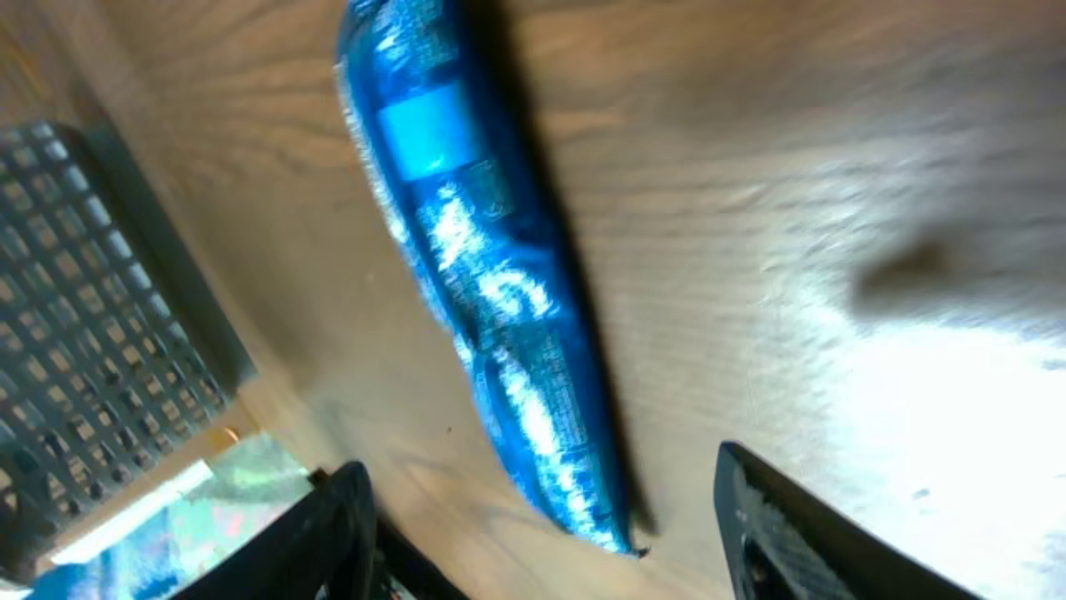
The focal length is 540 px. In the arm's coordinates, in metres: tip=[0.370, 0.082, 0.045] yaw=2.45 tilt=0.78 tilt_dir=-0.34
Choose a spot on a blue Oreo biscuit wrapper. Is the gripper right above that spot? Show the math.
Blue Oreo biscuit wrapper: at (475, 232)
Going straight down, the gripper lands at: (696, 334)
Offset right in the picture ~ -0.052 m
Offset up in the picture ~ 0.017 m
Picture right, in the arm's axes = (cos(yaw), sin(yaw)) = (cos(2.45), sin(2.45)) = (-0.770, 0.638)
Picture up, in the arm's axes = (-sin(yaw), cos(yaw)) = (-0.638, -0.770)
Move = offset right * picture right + offset up * picture up = -0.052 * (-0.770, 0.638) + 0.017 * (-0.638, -0.770) = (0.029, -0.046) m
Target = tip + move = (0.370, 0.082) + (0.029, -0.046) = (0.399, 0.036) m
Distance to move = sqrt(0.029**2 + (-0.046)**2) = 0.054 m
Lined up (within 0.02 m)? 0.054 >= 0.02, so no
